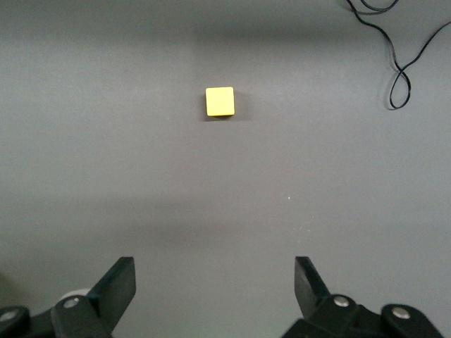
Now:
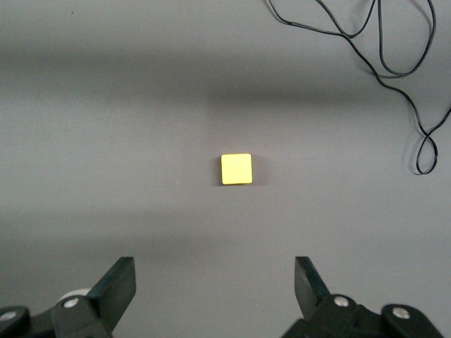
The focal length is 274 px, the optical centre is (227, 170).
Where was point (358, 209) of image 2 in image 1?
[334, 142]
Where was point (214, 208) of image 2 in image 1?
[201, 142]
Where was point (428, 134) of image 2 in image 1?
[402, 69]
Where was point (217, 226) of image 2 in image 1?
[204, 159]
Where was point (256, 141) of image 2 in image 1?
[240, 78]
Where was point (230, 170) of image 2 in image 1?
[214, 102]
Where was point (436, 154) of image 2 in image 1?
[409, 89]
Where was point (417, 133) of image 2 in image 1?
[392, 69]
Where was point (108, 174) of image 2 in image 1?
[103, 112]
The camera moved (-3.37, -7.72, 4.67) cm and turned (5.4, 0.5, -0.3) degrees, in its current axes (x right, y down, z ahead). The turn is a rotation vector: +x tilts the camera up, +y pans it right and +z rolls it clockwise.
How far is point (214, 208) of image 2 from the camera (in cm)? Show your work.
In image 1: (201, 142)
Lens distortion: small
With the camera's turn undone = (201, 142) rotated by (-5.4, -0.5, 0.3) degrees = (199, 168)
Disparity in y = 168 - 208 = -40 px
Pixels from centre = 168 - 170 = -2 px
Depth = (focal length * move down - pixels from centre * move ahead) / disparity = (274 * (-7.72) - (-2) * 4.67) / (-40) = (-2115.28 - (-9.34)) / (-40) = -2105.94 / (-40) = 52.6 cm
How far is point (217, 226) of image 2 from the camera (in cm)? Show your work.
In image 1: (204, 159)
Lens distortion: small
With the camera's turn undone = (204, 159) rotated by (-5.4, -0.5, 0.3) degrees = (202, 185)
Disparity in y = 185 - 226 = -41 px
Pixels from centre = 185 - 170 = 15 px
Depth = (focal length * move down - pixels from centre * move ahead) / disparity = (274 * (-7.72) - 15 * 4.67) / (-41) = (-2115.28 - 70.05) / (-41) = -2185.33 / (-41) = 53.3 cm
